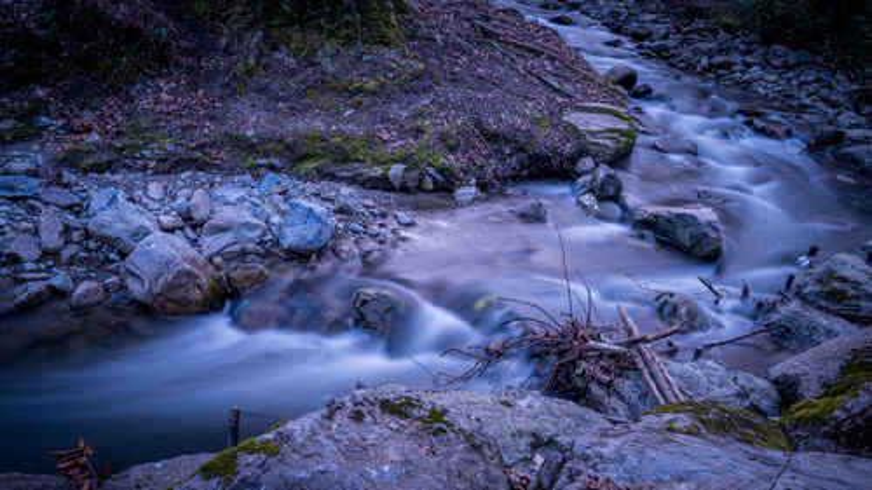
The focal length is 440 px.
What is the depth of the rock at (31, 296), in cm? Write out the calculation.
Opposite edges: (12, 302), (50, 288)
True size ≈ 37.4 cm
Apparent size = √((50 - 12)² + (302 - 288)²) = 40 px
Depth = focal length · true size / apparent size = 440 · 37.4 / 40 = 411.4 cm
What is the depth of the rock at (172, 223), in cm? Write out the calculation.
Opposite edges: (157, 222), (184, 222)
True size ≈ 30.1 cm
Apparent size = 184 - 157 = 27 px
Depth = focal length · true size / apparent size = 440 · 30.1 / 27 = 490.5 cm
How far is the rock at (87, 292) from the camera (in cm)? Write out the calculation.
Opposite edges: (70, 296), (106, 296)
True size ≈ 34.4 cm
Apparent size = 106 - 70 = 36 px
Depth = focal length · true size / apparent size = 440 · 34.4 / 36 = 420.4 cm
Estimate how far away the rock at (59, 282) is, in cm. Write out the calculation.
Opposite edges: (52, 274), (72, 291)
True size ≈ 25.5 cm
Apparent size = √((72 - 52)² + (291 - 274)²) = 26 px
Depth = focal length · true size / apparent size = 440 · 25.5 / 26 = 431.5 cm
